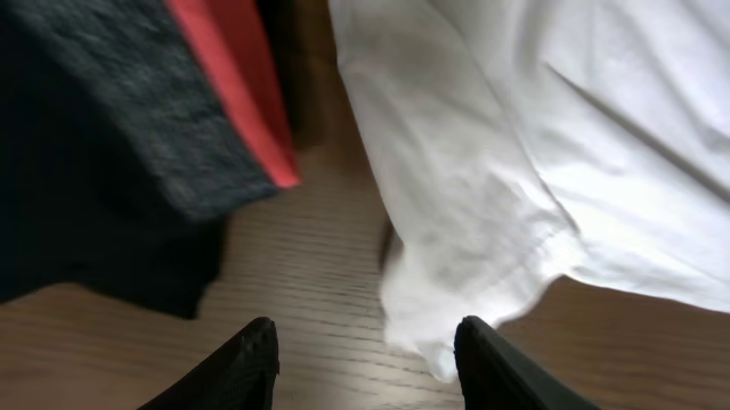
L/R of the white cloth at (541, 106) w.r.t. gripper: Right.
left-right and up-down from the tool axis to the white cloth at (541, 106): 0.089 metres to the right and 0.035 metres up.
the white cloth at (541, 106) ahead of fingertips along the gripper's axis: 0.121 metres.
